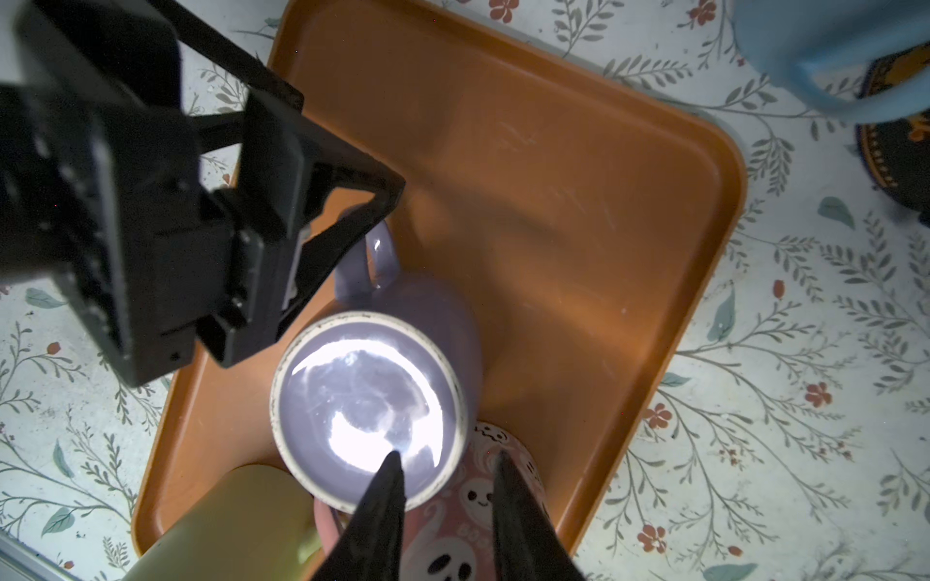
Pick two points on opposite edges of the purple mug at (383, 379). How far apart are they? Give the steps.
True size ~ 6.9 cm
Opposite edges: (301, 331), (469, 430)
Size in pixels = sqrt((469 - 301)**2 + (430 - 331)**2) = 195 px
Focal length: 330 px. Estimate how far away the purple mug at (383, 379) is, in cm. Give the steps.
Distance from the camera = focal length * true size / size in pixels = 330 * 6.9 / 195 = 11.7 cm
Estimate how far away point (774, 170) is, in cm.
18.1
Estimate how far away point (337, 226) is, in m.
0.127
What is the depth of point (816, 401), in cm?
19.0
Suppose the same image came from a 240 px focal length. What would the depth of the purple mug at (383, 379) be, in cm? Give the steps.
Distance from the camera = focal length * true size / size in pixels = 240 * 6.9 / 195 = 8.5 cm
